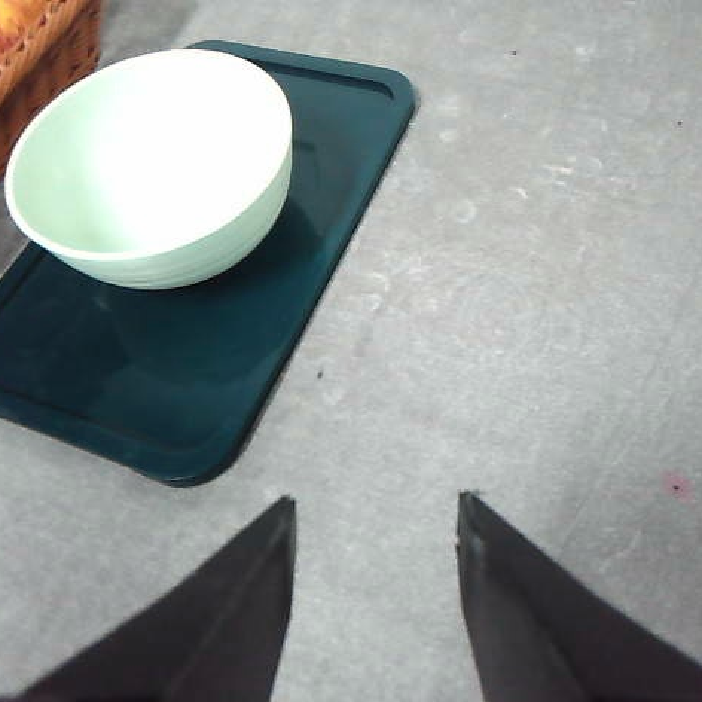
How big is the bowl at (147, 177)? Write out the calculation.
Real size ≈ 12.9 cm
Opposite edges: (8, 168), (289, 168)
Apparent size = 289 - 8 = 281 px
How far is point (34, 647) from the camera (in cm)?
26.7
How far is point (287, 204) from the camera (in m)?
0.364
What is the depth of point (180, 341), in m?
0.326
